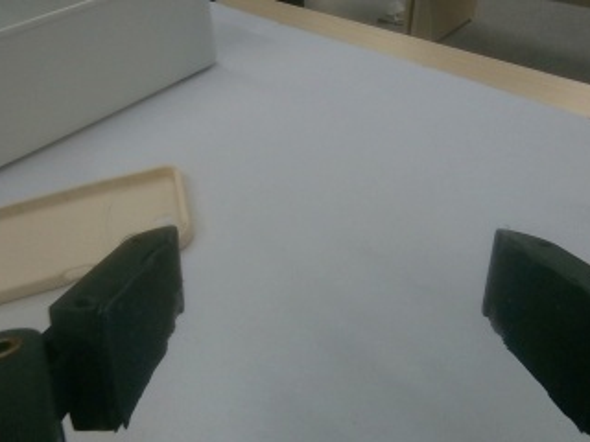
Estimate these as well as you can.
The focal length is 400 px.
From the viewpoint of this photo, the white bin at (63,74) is 32 centimeters away.
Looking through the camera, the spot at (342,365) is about 19 centimeters away.
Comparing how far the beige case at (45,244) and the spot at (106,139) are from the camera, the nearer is the beige case at (45,244).
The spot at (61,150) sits 33 centimeters from the camera.
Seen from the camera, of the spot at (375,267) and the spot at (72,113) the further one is the spot at (72,113).
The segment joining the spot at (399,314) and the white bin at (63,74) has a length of 31 centimeters.
